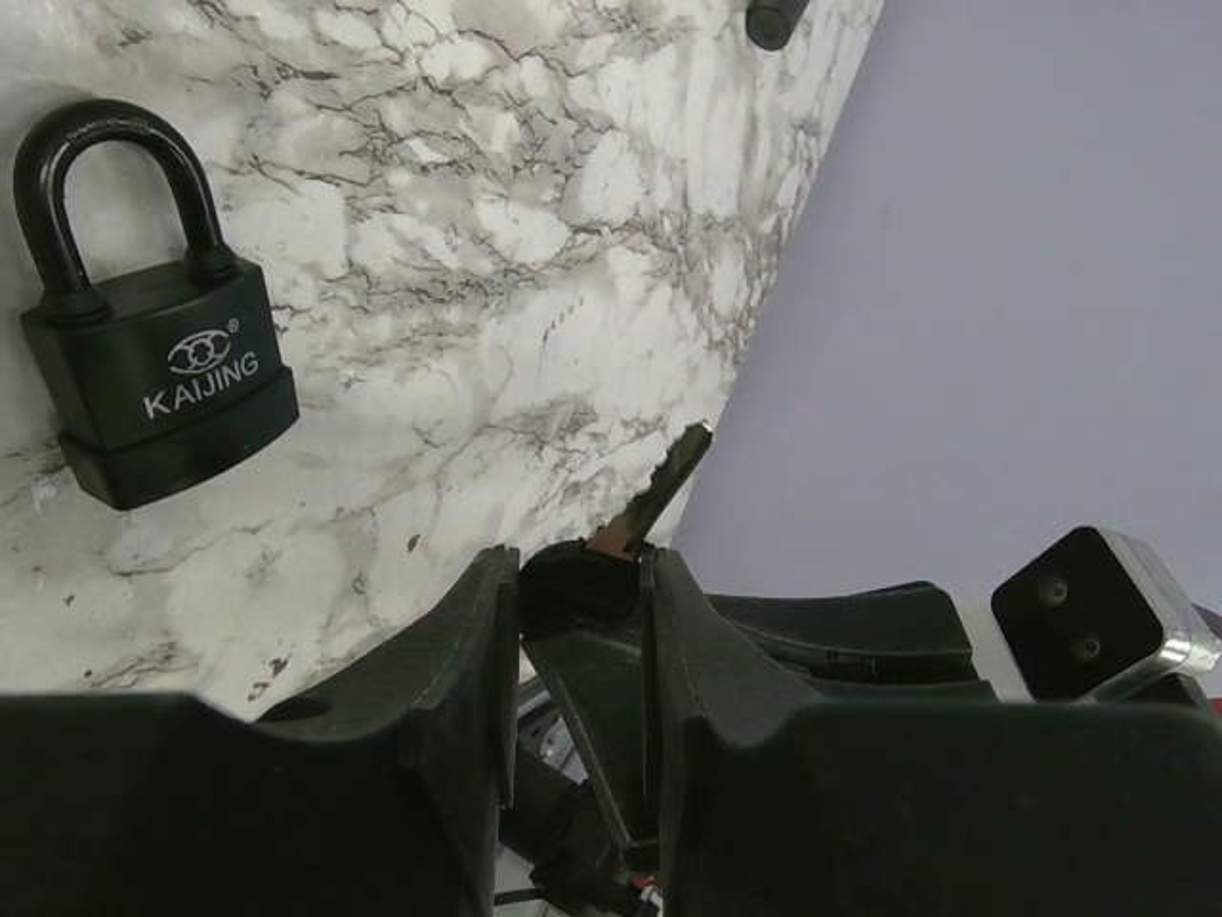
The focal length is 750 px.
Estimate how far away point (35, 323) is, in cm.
15.9
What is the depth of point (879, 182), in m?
0.717
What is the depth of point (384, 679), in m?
0.080
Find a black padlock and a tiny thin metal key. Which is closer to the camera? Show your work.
Black padlock: pixel (167, 377), depth ≈ 17.7 cm
Tiny thin metal key: pixel (621, 539), depth ≈ 14.3 cm
Compare the depths: 14.3 < 17.7
Closer to the camera: tiny thin metal key
